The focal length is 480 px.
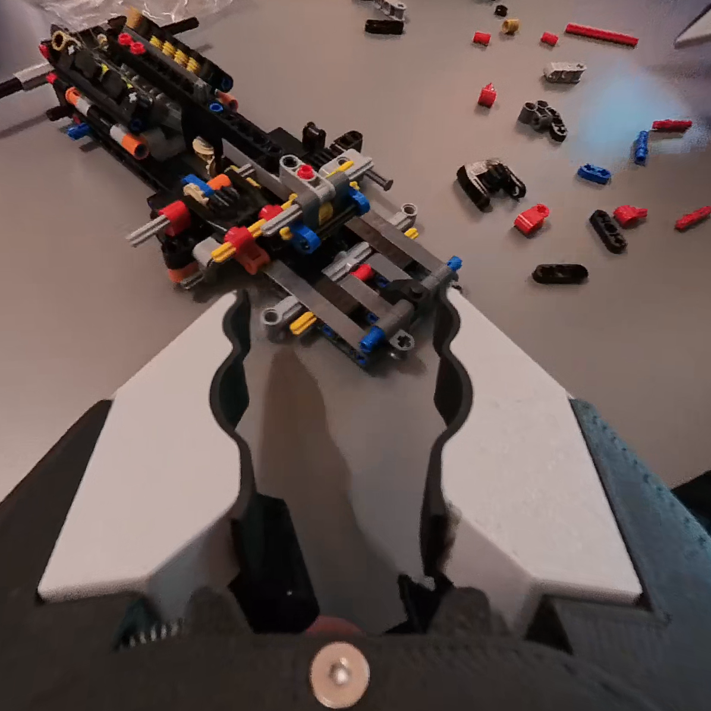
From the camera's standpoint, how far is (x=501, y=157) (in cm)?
24.3

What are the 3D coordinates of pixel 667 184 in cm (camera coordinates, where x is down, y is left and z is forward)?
(-9.0, -16.1, 25.1)

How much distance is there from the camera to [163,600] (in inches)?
2.52

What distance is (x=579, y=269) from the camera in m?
0.207

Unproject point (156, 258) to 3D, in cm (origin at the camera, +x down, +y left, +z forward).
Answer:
(-3.9, 7.9, 18.5)

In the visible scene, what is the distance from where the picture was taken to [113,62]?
0.667 ft

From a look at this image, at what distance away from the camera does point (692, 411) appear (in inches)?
7.33

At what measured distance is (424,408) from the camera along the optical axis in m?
0.171

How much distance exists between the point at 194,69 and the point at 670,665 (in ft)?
0.762

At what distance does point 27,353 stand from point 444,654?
16.5 centimetres

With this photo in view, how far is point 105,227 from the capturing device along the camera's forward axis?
188mm

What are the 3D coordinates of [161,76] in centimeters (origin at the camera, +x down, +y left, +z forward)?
(-11.2, 7.8, 18.6)

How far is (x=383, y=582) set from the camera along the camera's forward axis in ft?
0.467

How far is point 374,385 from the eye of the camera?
172 millimetres
